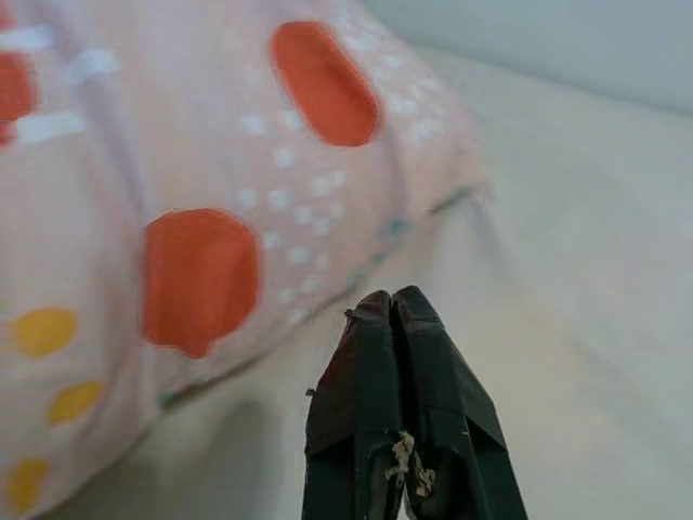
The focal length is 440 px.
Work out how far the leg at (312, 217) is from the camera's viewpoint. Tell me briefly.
I can't answer that: there isn't a leg in the photo.
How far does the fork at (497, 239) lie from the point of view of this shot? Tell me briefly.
I don't see a fork.
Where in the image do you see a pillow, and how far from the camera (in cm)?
(161, 217), 12.4 cm
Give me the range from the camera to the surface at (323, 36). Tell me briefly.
Somewhere near 18.3 cm.
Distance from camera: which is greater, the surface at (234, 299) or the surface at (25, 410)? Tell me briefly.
The surface at (234, 299).
